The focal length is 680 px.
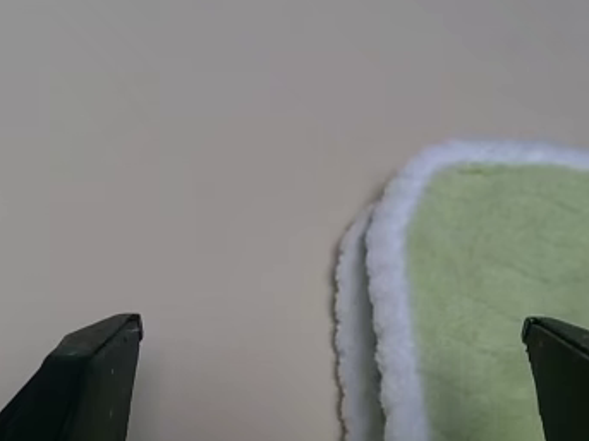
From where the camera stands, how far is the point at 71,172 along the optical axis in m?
0.190

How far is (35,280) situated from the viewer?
0.542 feet

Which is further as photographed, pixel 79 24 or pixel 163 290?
pixel 79 24

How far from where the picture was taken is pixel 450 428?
0.156 meters

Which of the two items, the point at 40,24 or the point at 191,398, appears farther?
the point at 40,24

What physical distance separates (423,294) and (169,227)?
0.071 meters

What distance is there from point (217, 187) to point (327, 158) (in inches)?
1.54

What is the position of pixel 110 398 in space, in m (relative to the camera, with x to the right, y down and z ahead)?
(-0.029, 0.028, 0.102)

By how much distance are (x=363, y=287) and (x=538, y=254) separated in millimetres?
55

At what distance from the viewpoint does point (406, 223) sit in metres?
0.191

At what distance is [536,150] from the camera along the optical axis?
233 millimetres

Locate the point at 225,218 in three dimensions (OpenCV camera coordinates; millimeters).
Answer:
(-20, 0, 192)

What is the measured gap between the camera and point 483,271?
0.615ft

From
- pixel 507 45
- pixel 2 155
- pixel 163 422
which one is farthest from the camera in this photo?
pixel 507 45

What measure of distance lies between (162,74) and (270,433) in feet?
0.416

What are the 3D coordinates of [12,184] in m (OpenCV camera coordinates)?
(-0.077, -0.010, 0.183)

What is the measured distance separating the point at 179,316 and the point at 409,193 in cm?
7.7

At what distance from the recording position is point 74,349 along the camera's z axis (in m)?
0.100

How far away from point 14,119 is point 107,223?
0.155 ft

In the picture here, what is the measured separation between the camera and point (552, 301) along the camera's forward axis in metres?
0.187

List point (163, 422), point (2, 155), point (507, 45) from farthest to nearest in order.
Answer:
1. point (507, 45)
2. point (2, 155)
3. point (163, 422)

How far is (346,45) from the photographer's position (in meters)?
0.259

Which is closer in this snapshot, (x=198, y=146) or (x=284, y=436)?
(x=284, y=436)
